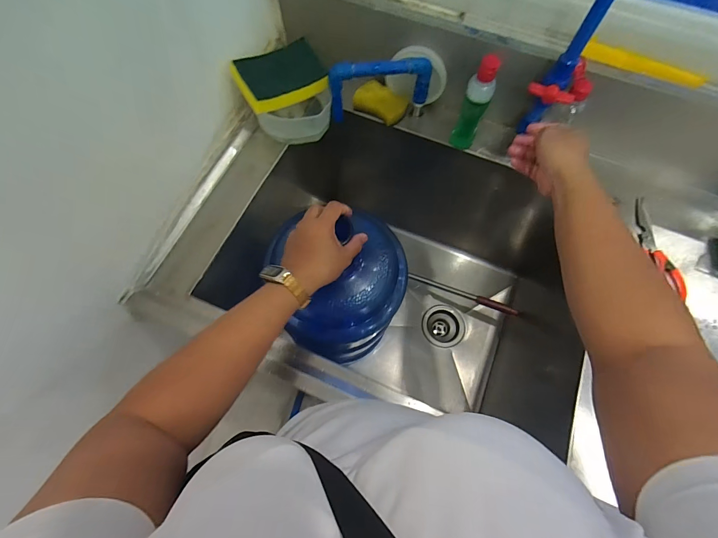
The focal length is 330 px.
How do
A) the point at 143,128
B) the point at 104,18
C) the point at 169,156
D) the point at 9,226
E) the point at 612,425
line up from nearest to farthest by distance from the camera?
the point at 612,425 → the point at 9,226 → the point at 104,18 → the point at 143,128 → the point at 169,156

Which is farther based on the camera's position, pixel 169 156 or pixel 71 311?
pixel 169 156

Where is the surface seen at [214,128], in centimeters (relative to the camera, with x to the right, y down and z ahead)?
(-26.6, -25.8, 61.3)

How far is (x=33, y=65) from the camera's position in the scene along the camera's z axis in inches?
12.70

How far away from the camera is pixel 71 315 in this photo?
1.410 ft

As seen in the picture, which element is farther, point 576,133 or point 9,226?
point 576,133

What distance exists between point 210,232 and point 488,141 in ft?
1.836

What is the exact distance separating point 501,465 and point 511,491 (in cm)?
1.6

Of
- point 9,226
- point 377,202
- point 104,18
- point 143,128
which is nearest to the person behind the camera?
point 9,226

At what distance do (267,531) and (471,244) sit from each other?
3.182 ft

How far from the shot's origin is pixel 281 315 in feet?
1.241

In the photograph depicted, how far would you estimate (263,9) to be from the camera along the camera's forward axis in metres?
0.641

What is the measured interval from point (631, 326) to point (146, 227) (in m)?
0.627

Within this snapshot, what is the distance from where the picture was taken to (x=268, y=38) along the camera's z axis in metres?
0.680

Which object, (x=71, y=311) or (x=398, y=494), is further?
(x=71, y=311)

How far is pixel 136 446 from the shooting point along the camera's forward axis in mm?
262

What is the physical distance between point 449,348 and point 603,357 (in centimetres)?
58.6

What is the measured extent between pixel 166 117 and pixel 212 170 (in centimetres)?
11.0

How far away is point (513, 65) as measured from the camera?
0.571 m

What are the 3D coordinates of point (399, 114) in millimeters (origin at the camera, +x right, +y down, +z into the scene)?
(80, -303, 651)

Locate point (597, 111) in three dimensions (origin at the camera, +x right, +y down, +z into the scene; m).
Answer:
(0.502, -0.332, 0.698)

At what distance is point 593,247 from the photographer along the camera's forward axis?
0.340 metres

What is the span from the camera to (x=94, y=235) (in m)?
0.434
